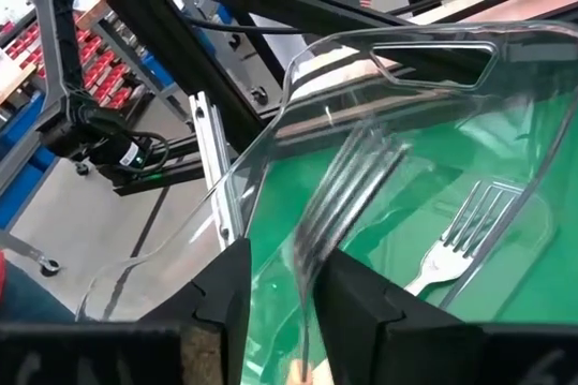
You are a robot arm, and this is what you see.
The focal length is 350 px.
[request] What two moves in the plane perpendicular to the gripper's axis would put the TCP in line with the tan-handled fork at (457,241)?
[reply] right 121 mm / down 46 mm
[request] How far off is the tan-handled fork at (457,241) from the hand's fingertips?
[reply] 159 mm
